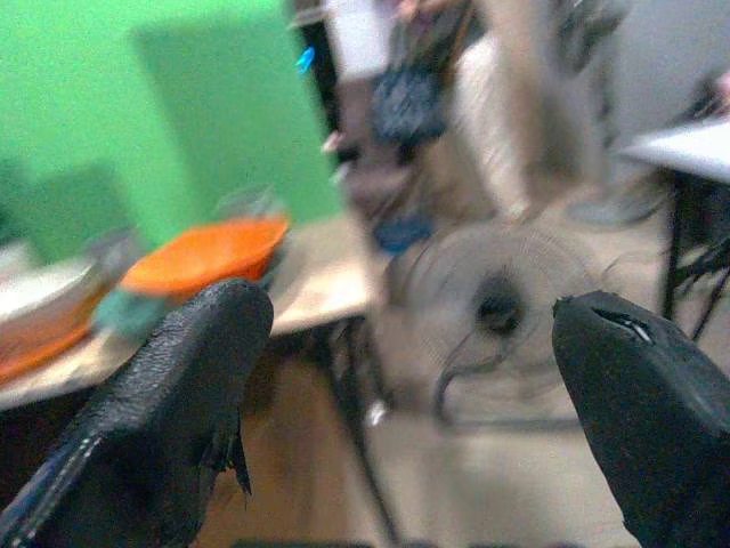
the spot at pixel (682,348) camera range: 71 millimeters
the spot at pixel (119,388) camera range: 62 millimeters
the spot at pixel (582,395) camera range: 89 millimeters
